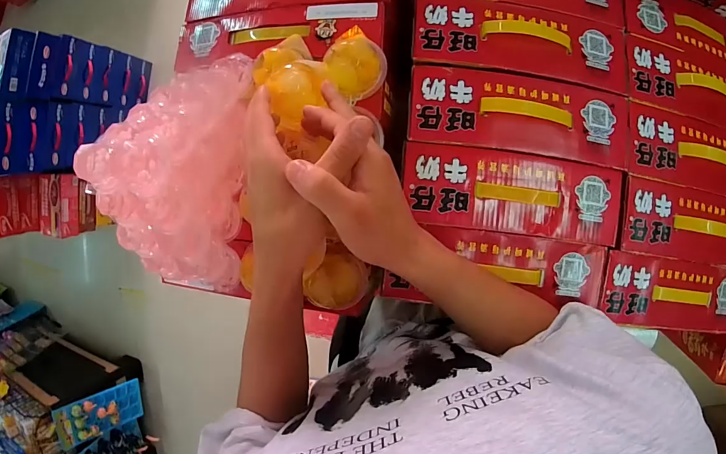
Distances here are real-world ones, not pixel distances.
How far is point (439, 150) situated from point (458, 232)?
0.095 metres

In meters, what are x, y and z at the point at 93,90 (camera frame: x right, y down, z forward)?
(-1.156, -0.614, 1.307)

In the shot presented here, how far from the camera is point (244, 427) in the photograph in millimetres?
327

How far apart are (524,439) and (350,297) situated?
23.8 cm

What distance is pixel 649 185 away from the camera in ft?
1.232

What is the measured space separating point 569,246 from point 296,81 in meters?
0.347

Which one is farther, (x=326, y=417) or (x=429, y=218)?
(x=429, y=218)

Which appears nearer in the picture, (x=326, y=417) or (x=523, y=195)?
(x=326, y=417)

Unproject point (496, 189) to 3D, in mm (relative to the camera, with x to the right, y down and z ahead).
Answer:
(150, -43, 417)

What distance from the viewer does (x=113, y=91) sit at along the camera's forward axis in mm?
1423

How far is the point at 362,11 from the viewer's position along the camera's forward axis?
1.230 feet

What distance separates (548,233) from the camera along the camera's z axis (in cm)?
41.2

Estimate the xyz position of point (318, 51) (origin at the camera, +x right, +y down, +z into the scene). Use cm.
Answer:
(-4.6, -19.2, 38.9)

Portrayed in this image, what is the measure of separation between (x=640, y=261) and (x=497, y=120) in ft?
0.817

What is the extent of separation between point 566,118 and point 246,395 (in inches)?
18.21

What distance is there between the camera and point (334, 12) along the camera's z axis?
0.383 metres

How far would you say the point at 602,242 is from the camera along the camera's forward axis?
0.397 metres

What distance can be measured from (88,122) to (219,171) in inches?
56.75

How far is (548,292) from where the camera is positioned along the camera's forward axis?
416 millimetres

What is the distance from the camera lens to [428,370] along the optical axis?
33.2 cm
